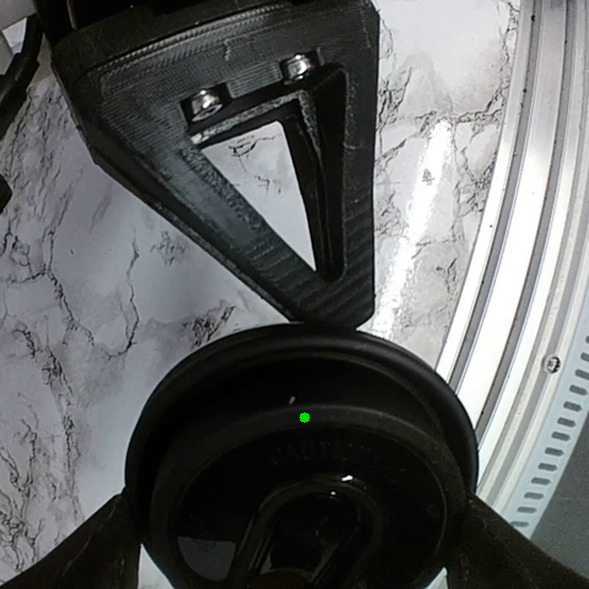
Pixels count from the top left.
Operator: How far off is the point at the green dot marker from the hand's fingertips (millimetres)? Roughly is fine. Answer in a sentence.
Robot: The point at the green dot marker is located 40 millimetres from the end effector's fingertips.
